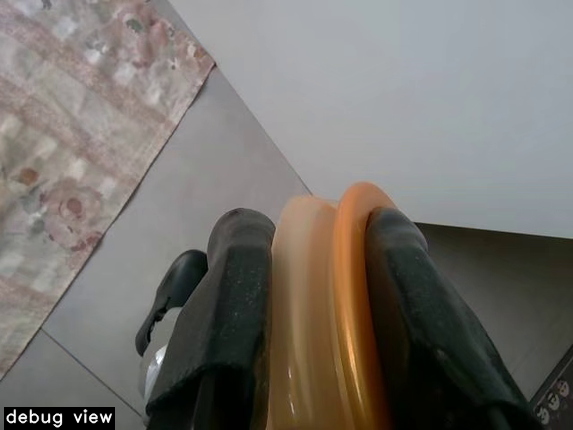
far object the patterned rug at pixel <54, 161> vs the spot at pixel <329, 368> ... The patterned rug at pixel <54, 161>.
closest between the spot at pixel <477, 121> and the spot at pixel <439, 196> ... The spot at pixel <477, 121>.
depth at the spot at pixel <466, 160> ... 34.2 cm.
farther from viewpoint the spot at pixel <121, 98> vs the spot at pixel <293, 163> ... The spot at pixel <293, 163>.
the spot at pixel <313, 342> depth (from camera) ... 7.0 cm.
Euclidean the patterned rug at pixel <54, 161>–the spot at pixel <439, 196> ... 56.9 cm.
